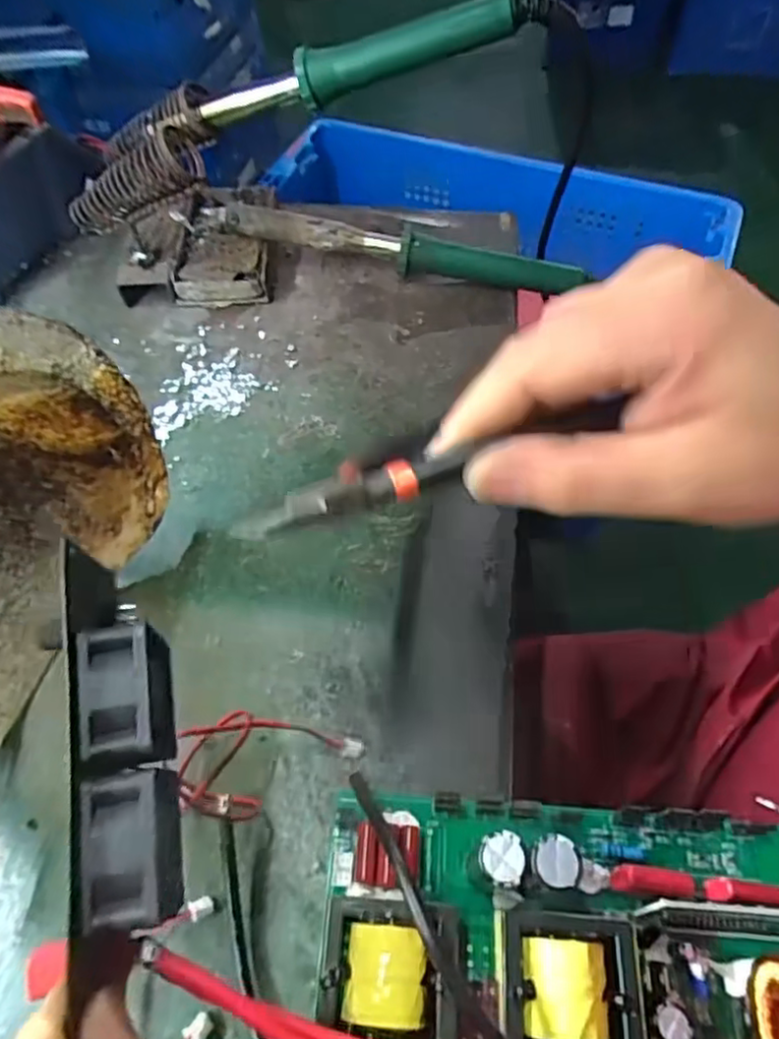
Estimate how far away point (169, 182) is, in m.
0.38
